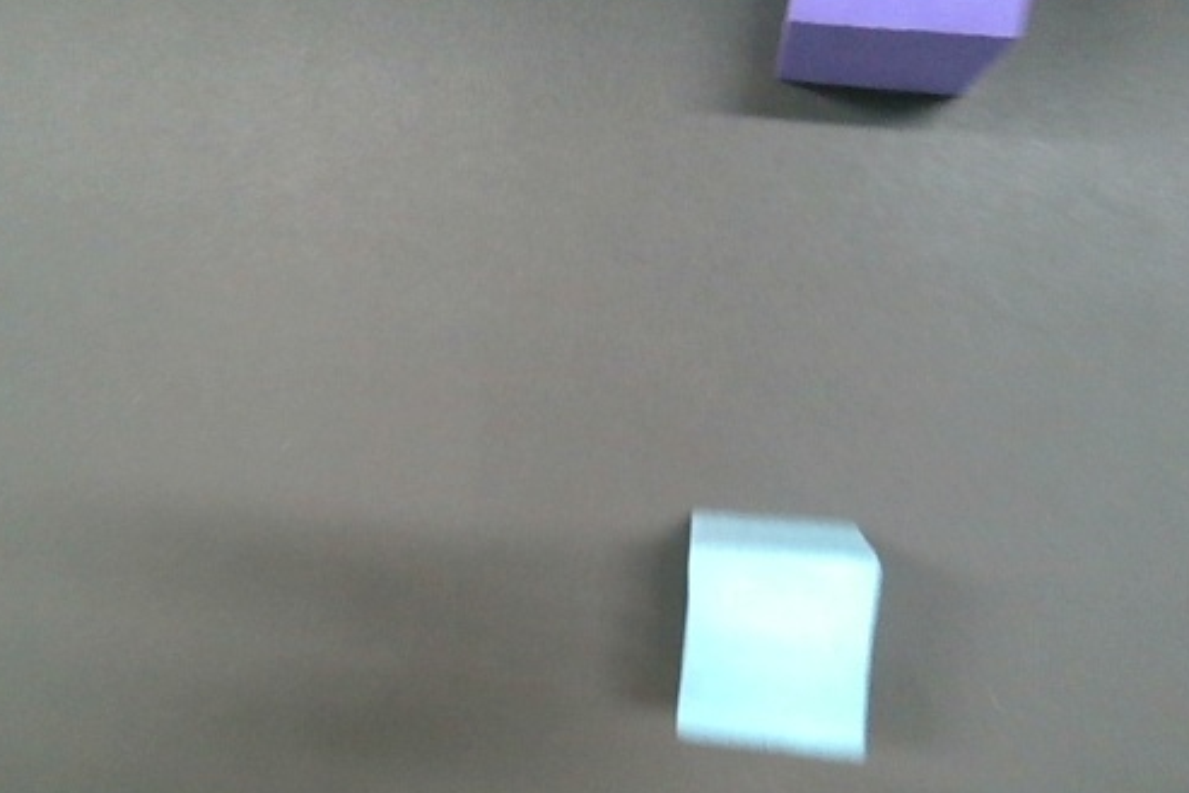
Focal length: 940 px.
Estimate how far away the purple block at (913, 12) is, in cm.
25.4
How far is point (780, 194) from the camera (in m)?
0.325
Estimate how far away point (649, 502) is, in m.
0.352
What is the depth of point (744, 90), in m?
0.322
